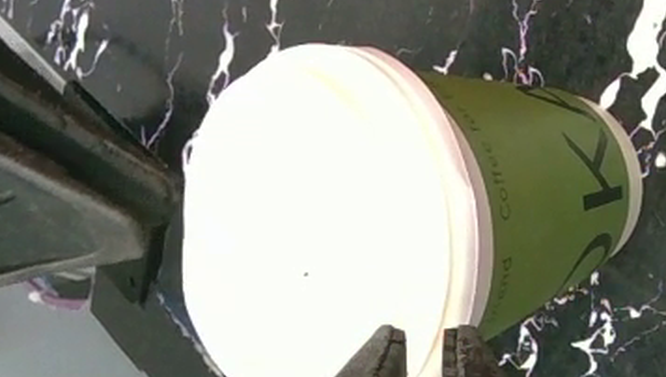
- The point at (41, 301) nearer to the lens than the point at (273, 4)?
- no
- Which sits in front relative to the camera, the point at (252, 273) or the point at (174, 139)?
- the point at (252, 273)
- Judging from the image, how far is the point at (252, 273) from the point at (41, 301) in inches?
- 17.6 inches
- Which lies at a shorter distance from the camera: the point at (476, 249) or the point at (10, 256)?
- the point at (476, 249)
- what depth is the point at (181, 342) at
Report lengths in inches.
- 18.4 inches
